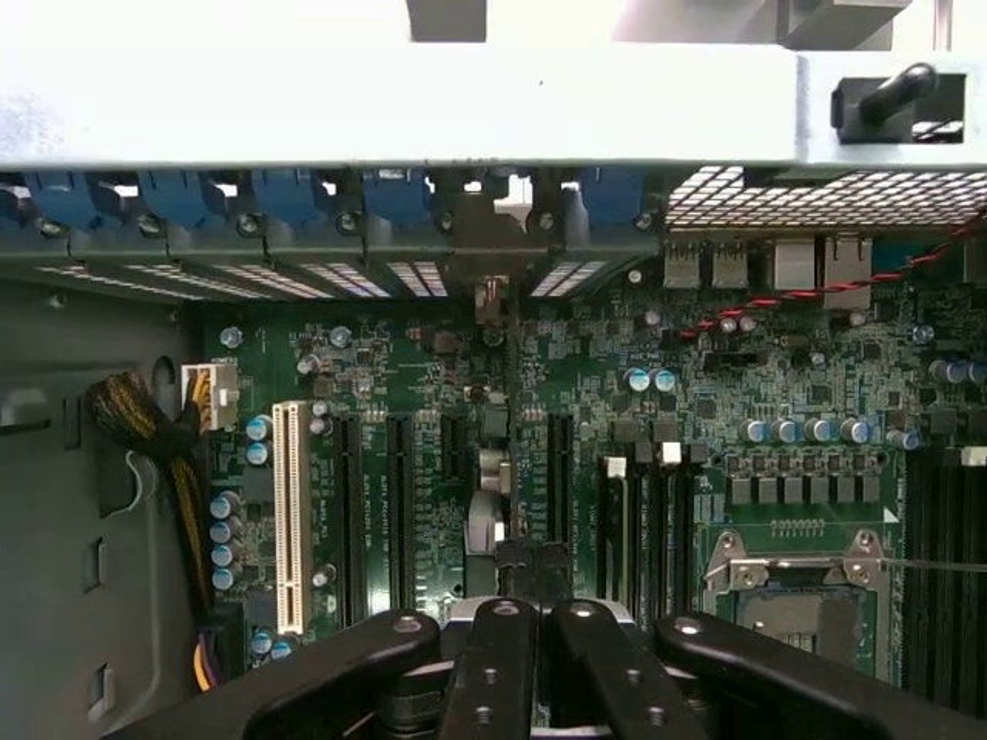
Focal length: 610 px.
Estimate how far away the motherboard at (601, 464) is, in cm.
24.0
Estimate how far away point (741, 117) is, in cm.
8.5
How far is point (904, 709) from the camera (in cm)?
7.8
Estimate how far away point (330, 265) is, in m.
0.143
